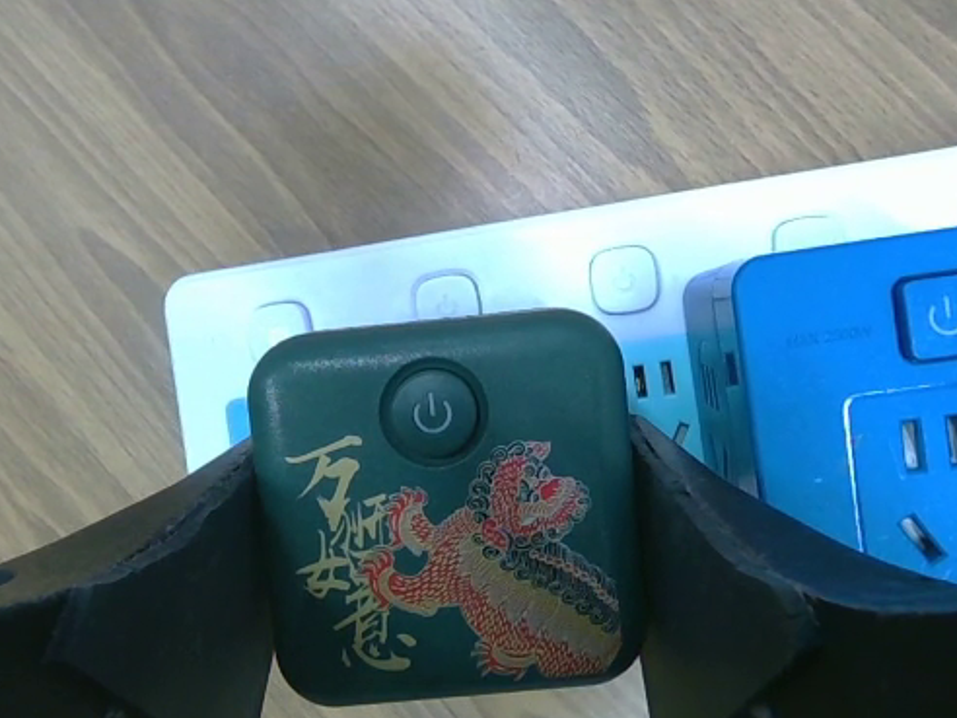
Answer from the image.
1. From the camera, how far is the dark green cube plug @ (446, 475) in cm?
approx. 11.0 centimetres
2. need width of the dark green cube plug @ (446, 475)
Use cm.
approx. 5.4 centimetres
